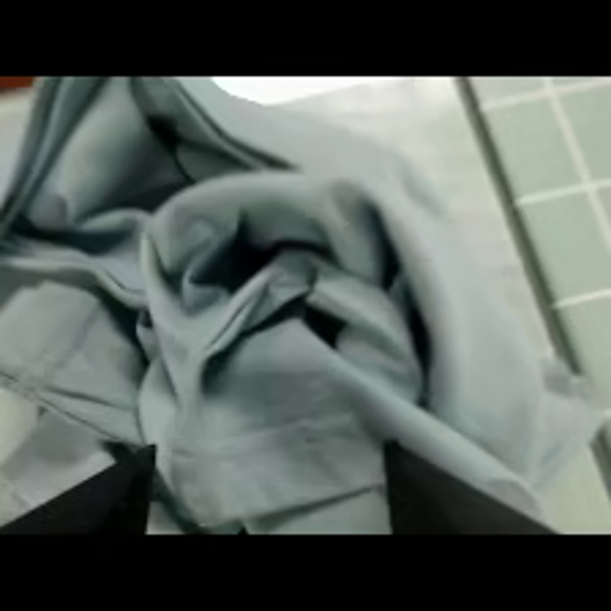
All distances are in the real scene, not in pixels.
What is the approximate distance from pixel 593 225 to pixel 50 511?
10.03 inches

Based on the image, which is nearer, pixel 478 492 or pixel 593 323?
pixel 478 492

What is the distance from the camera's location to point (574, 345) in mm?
268

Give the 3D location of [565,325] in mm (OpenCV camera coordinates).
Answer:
(132, -6, 274)

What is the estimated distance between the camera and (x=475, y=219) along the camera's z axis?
27.9cm

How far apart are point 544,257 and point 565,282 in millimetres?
15

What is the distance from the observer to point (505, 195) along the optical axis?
0.285m

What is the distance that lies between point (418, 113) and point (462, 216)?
2.10 inches

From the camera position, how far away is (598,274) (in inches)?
10.84

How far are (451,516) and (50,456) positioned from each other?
0.161 meters

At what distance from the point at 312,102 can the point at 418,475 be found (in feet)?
0.643

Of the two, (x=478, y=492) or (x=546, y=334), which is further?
(x=546, y=334)

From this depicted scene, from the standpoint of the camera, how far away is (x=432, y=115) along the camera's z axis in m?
0.291

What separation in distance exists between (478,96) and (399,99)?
0.122 ft

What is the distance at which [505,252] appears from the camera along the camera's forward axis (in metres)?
0.276

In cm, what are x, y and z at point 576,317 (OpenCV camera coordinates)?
(13.7, -1.0, 27.5)

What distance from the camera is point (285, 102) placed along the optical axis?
295 mm

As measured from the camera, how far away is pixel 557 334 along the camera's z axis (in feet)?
0.896

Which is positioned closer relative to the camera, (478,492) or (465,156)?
(478,492)

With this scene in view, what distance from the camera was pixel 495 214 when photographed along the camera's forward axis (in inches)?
11.03

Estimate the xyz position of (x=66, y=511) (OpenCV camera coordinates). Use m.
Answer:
(-0.045, 0.039, 0.142)
